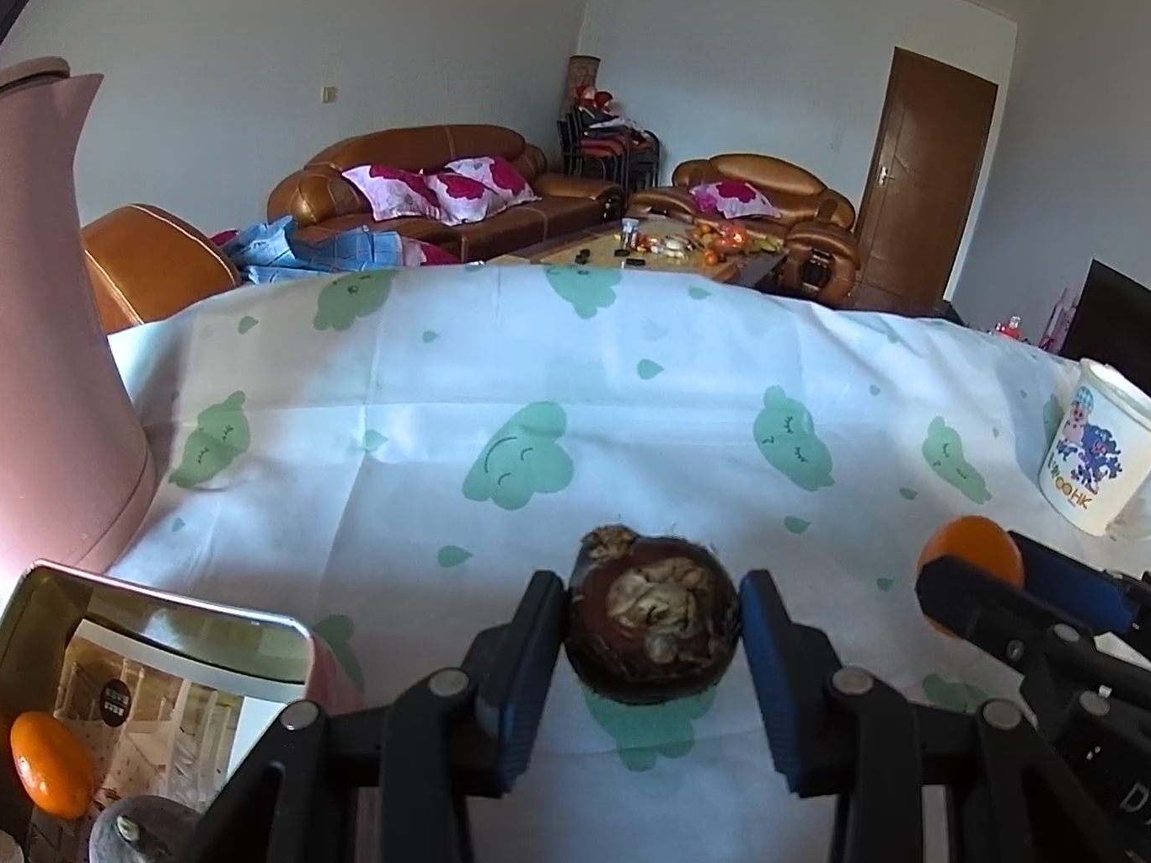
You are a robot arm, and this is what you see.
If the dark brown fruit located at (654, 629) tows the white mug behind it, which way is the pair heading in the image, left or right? left
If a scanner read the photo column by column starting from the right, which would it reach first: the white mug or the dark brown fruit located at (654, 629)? the white mug
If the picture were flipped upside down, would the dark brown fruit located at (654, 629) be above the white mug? yes
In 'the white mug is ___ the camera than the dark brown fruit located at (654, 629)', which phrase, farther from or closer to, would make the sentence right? farther from
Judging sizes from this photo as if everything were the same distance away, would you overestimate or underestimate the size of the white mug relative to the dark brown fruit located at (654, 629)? underestimate
